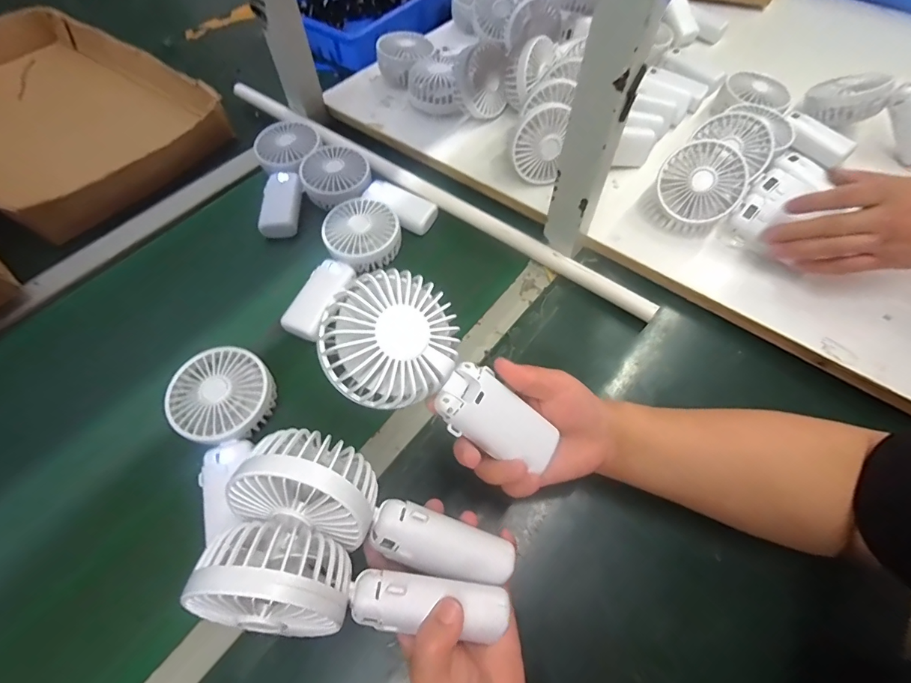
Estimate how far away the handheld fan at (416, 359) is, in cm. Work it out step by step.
Edge pixels: (318, 336), (559, 433)
Actual span ≈ 17.3 cm
Apparent span = sqrt((559 - 318)^2 + (433 - 336)^2) = 260 px
Focal length ≈ 430 px
Depth = focal length * actual span / apparent span = 430 * 17.3 / 260 = 28.6 cm
